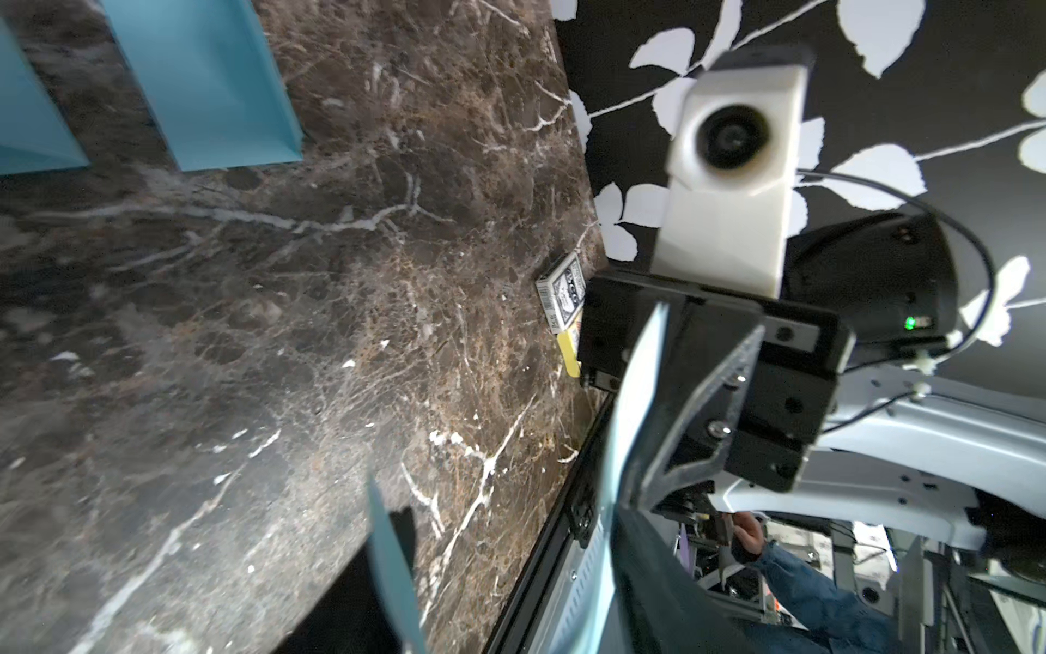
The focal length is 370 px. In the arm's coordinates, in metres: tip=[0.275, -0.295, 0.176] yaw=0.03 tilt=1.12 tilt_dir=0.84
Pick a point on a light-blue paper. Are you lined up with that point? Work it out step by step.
Light-blue paper: at (194, 46)
Spot straight below the gripper: (255, 471)
Error right in the image ≈ -0.058 m
Error up in the image ≈ 0.192 m
Image right, in the arm's axes = (cos(yaw), sin(yaw)) = (cos(0.03), sin(0.03)) = (1.000, 0.030)
Image up, in the arm's axes = (-sin(yaw), cos(yaw)) = (-0.030, 1.000)
Move = error right × image right + error up × image up = -0.058 × (1.000, 0.030) + 0.192 × (-0.030, 1.000) = (-0.064, 0.190) m
Target = tip + move = (0.275, -0.295) + (-0.064, 0.190) = (0.211, -0.105) m
Length of the move = √((-0.064)² + 0.190²) = 0.200 m
Lined up (within 0.02 m)? 0.200 ≥ 0.02, so no
